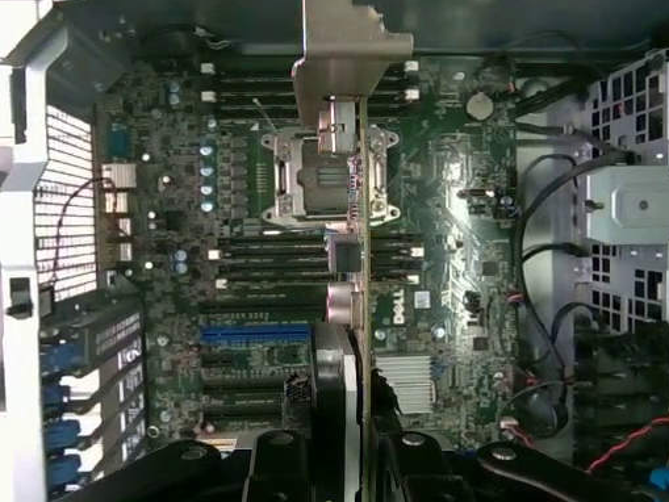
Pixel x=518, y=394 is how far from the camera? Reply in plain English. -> Seen from the camera, pixel x=518, y=394 lies at a depth of 39.7 cm.
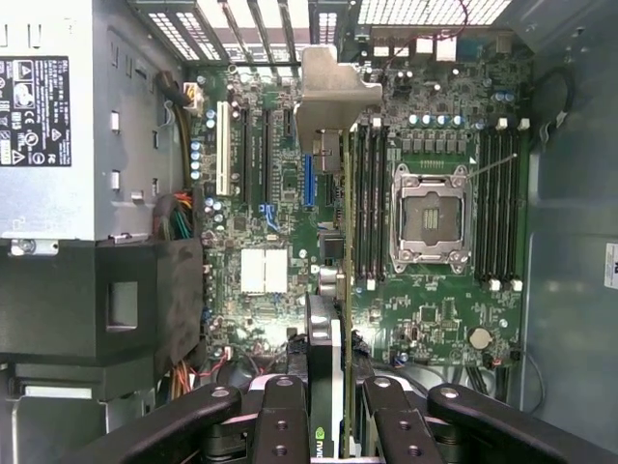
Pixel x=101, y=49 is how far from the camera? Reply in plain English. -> Seen from the camera, pixel x=101, y=49 lies at a depth of 23.2 cm.
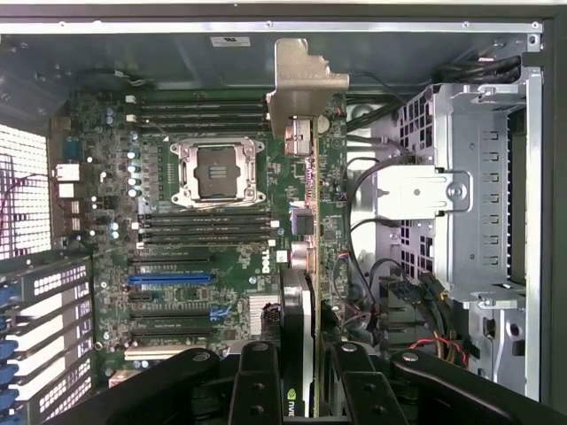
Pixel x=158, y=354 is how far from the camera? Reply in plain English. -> Seen from the camera, pixel x=158, y=354 lies at a depth of 37.9 cm.
